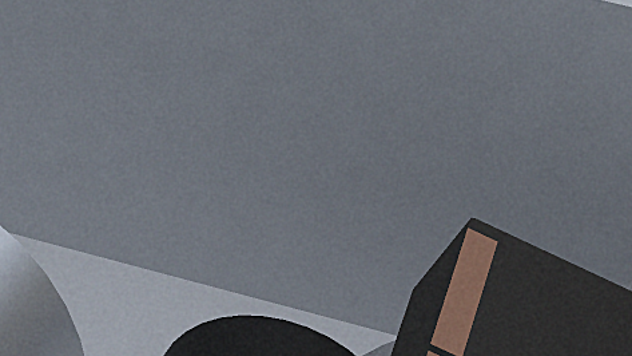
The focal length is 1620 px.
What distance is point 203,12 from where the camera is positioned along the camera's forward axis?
1.336 ft

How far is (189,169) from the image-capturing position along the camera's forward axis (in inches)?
17.20

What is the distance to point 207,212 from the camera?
1.455 feet

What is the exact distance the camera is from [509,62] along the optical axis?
1.282 ft

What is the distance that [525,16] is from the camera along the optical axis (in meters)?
0.38

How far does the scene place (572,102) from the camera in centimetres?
39.2

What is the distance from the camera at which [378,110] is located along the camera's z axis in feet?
1.34

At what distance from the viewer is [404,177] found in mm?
419

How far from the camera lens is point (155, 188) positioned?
17.48 inches

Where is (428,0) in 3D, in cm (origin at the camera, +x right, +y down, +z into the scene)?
(2.7, -4.2, 38.7)
